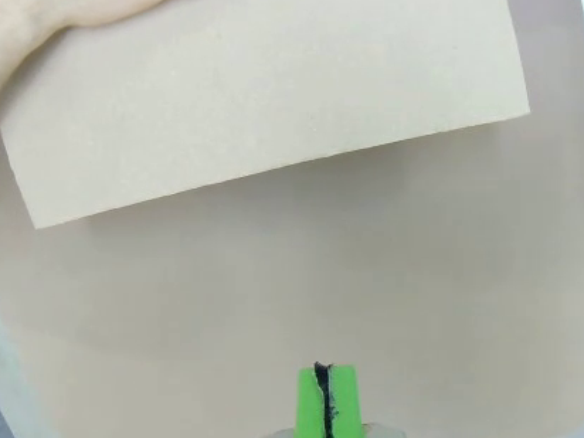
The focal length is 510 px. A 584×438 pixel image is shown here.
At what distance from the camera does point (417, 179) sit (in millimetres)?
401

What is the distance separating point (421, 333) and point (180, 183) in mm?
258

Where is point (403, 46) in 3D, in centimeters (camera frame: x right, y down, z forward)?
(6.2, -9.8, 27.5)

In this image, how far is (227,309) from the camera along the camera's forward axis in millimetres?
447

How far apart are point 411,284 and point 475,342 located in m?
0.086

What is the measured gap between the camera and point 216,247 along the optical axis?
432mm

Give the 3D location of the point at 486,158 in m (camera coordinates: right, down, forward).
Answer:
(0.156, -0.050, 0.390)

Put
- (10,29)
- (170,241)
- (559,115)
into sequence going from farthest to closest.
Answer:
(170,241) > (559,115) > (10,29)

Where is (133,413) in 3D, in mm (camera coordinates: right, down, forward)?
(-166, 201, 492)

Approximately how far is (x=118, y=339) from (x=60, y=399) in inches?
4.76

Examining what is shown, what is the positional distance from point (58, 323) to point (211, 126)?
299mm

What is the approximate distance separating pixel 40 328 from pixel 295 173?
0.304 metres

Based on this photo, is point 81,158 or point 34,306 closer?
point 81,158

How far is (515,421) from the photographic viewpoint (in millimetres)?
458

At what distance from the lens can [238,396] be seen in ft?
1.551

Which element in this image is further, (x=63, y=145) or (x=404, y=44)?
(x=63, y=145)

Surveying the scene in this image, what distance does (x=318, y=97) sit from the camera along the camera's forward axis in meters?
0.286

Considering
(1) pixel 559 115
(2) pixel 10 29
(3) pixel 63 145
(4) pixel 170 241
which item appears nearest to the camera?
(2) pixel 10 29

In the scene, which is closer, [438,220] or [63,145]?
[63,145]

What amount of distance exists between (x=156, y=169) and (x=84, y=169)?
5.1 cm

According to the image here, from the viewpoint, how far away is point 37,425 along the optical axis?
1.633 meters

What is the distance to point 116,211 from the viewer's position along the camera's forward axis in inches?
16.99

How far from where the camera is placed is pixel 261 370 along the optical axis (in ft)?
1.517
